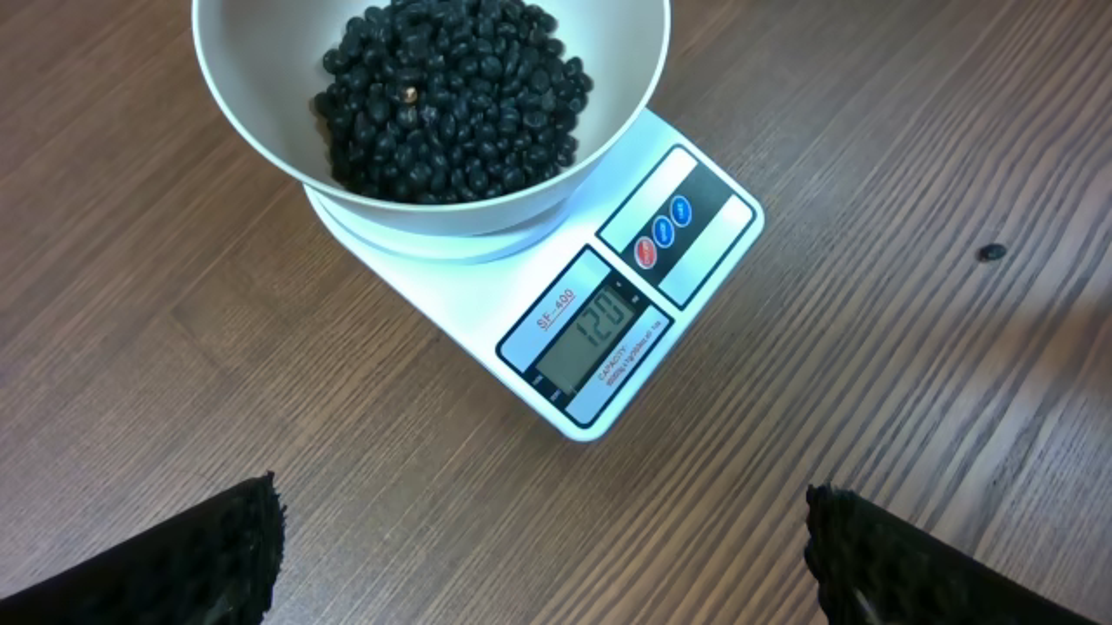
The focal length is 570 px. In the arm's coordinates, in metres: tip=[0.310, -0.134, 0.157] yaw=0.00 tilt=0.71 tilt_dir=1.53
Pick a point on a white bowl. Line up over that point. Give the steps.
White bowl: at (264, 40)
Where the gripper would land: (540, 480)
Error right in the image ≈ -0.113 m
Error up in the image ≈ 0.170 m
Image right, in the arm's axes = (cos(yaw), sin(yaw)) = (cos(0.00), sin(0.00)) = (1.000, 0.000)
Image up, in the arm's axes = (-sin(yaw), cos(yaw)) = (0.000, 1.000)
Move = error right × image right + error up × image up = -0.113 × (1.000, 0.000) + 0.170 × (0.000, 1.000) = (-0.113, 0.170) m
Target = tip + move = (0.310, -0.134) + (-0.113, 0.170) = (0.197, 0.036) m
Length of the move = √((-0.113)² + 0.170²) = 0.204 m
Lined up to begin with (within 0.02 m)? 0.204 ≥ 0.02, so no
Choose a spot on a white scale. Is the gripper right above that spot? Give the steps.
White scale: at (569, 296)
Where the gripper would land: (540, 480)
Error right in the image ≈ 0.012 m
Error up in the image ≈ 0.083 m
Image right, in the arm's axes = (cos(yaw), sin(yaw)) = (cos(0.00), sin(0.00)) = (1.000, 0.000)
Image up, in the arm's axes = (-sin(yaw), cos(yaw)) = (0.000, 1.000)
Move = error right × image right + error up × image up = 0.012 × (1.000, 0.000) + 0.083 × (0.000, 1.000) = (0.012, 0.083) m
Target = tip + move = (0.310, -0.134) + (0.012, 0.083) = (0.322, -0.051) m
Length of the move = √(0.012² + 0.083²) = 0.084 m
Lined up (within 0.02 m)? 0.084 ≥ 0.02, so no
